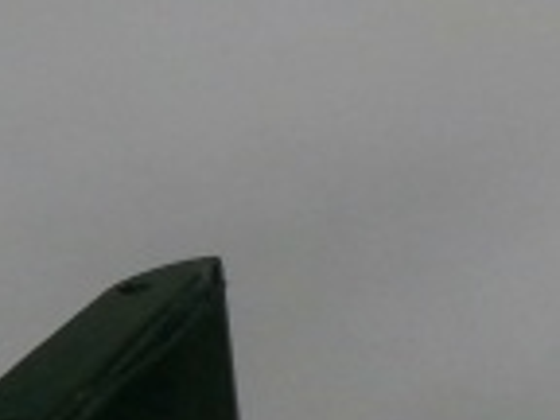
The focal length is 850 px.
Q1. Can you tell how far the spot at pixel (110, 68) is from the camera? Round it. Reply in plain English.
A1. From where the picture was taken, the spot at pixel (110, 68) is about 21 centimeters away.

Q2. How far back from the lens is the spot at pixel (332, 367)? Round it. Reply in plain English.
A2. The distance between the lens and the spot at pixel (332, 367) is 16 centimeters.

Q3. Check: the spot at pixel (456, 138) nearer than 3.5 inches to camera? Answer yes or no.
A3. No.

